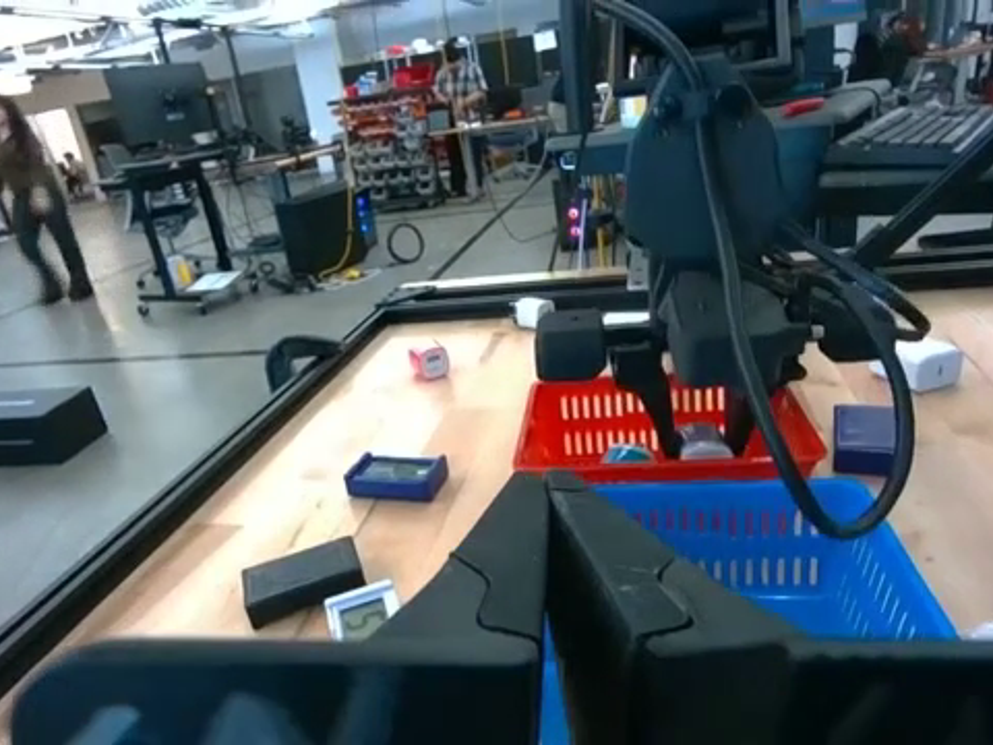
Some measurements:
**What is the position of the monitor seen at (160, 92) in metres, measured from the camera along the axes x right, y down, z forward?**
(-1.682, -1.499, 3.474)

